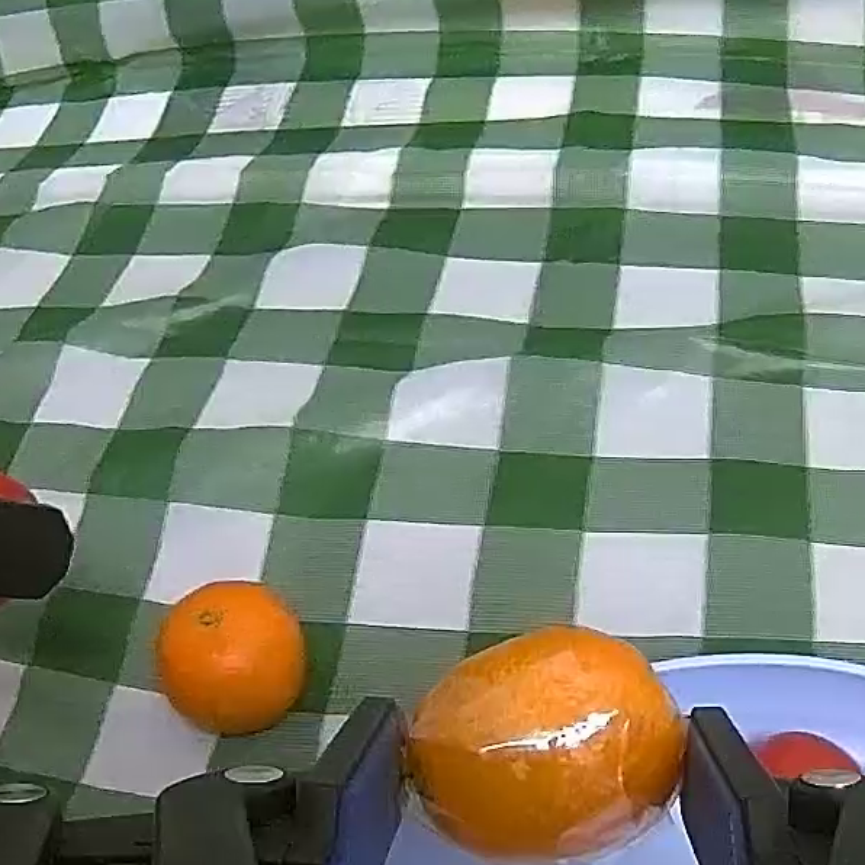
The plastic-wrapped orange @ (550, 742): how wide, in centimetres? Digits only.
3
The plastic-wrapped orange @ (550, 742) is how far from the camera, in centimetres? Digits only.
13
